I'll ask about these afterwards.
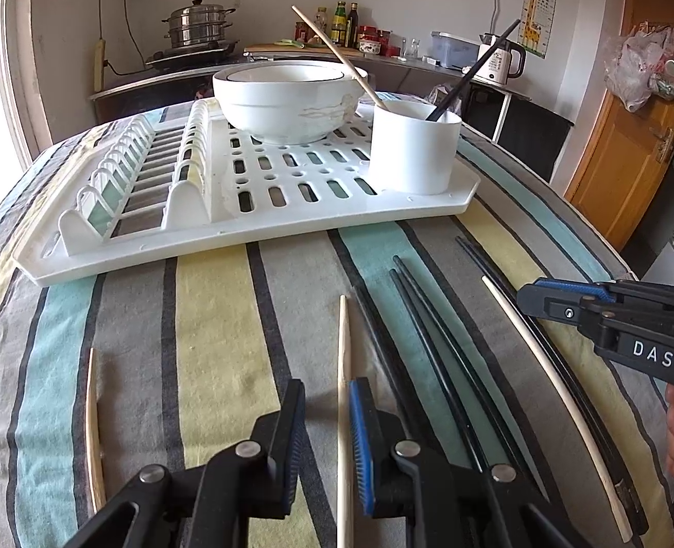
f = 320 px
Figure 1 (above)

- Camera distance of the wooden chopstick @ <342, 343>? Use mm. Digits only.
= 144
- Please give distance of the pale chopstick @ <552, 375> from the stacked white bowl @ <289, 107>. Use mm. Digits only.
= 270
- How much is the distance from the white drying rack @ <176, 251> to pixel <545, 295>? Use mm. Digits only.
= 214
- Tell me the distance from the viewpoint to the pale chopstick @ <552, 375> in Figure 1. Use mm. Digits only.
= 141
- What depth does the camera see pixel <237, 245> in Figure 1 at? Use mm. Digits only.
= 189
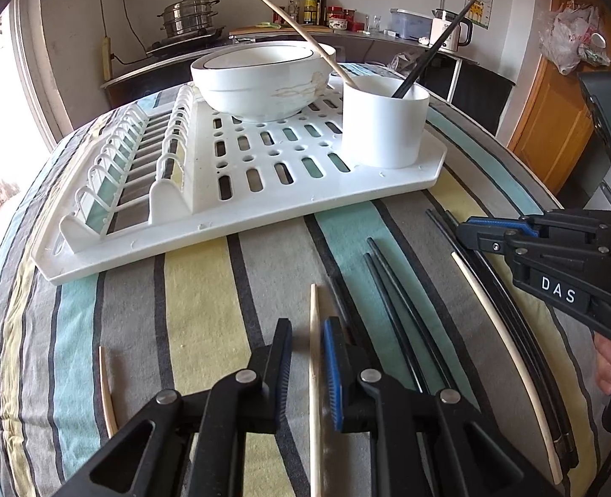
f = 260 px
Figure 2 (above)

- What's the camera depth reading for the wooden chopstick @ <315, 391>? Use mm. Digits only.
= 108
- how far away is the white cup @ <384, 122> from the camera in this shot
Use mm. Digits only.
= 161
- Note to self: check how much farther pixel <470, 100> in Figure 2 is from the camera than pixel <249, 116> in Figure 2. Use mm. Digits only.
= 1051
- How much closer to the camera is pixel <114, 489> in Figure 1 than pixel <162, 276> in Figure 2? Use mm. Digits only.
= 64
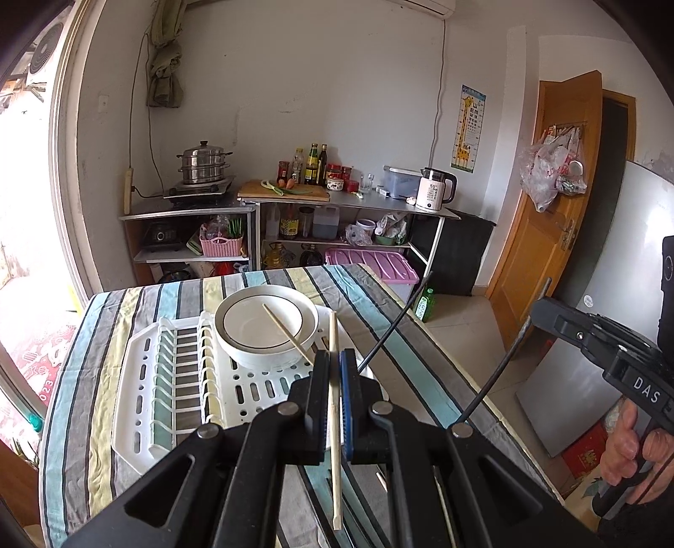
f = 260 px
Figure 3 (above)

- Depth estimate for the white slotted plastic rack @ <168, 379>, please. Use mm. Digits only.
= 315
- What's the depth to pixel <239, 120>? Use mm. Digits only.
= 1237
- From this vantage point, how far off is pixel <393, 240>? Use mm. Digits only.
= 1686
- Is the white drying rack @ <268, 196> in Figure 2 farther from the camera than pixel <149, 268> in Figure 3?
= No
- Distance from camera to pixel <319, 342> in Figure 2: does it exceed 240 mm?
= No
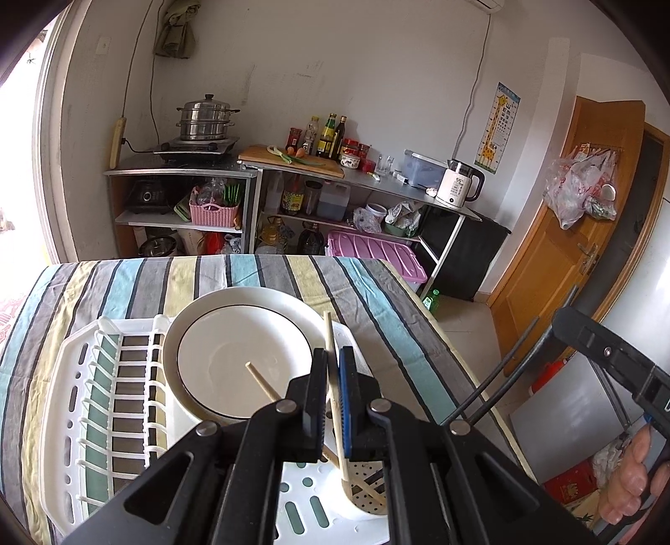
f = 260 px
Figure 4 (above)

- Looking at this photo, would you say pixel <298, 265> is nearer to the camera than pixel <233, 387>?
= No
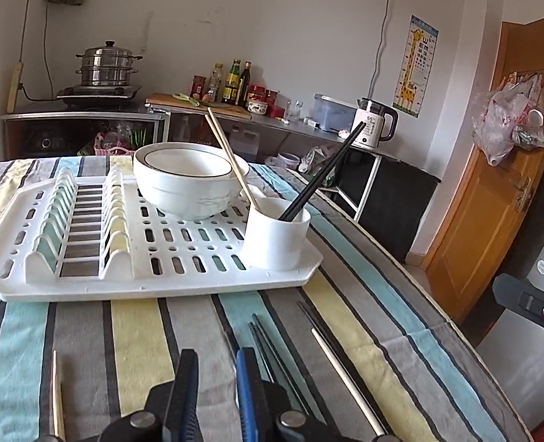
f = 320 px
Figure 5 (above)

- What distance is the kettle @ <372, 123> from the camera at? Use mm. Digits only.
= 1408
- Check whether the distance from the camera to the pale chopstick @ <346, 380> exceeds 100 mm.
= Yes
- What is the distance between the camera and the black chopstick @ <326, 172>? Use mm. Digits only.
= 378
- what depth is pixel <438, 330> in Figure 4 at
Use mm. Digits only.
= 407
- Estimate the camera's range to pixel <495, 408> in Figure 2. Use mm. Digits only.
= 94
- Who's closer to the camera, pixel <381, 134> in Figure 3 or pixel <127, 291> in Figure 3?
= pixel <127, 291> in Figure 3
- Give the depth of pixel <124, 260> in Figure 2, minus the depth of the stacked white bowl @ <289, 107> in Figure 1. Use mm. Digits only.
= -100
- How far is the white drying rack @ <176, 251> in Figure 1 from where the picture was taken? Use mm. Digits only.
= 166
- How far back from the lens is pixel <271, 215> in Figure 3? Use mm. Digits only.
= 1434
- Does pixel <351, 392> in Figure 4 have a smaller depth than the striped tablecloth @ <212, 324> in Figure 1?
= Yes
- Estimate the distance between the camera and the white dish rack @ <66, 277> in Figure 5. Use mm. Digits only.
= 245
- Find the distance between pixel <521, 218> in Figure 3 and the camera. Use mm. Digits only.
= 1585
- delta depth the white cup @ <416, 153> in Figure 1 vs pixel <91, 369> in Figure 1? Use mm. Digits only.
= 96
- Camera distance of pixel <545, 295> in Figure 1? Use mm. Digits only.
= 154
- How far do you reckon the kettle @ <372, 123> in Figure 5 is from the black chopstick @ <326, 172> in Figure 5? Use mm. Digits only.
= 1186
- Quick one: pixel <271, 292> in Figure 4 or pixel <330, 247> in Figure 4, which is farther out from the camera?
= pixel <330, 247> in Figure 4
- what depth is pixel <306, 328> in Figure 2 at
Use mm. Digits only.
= 128
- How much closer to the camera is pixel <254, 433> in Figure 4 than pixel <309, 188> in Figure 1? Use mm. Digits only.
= 172
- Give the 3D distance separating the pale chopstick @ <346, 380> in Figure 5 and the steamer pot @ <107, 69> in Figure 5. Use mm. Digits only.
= 1430
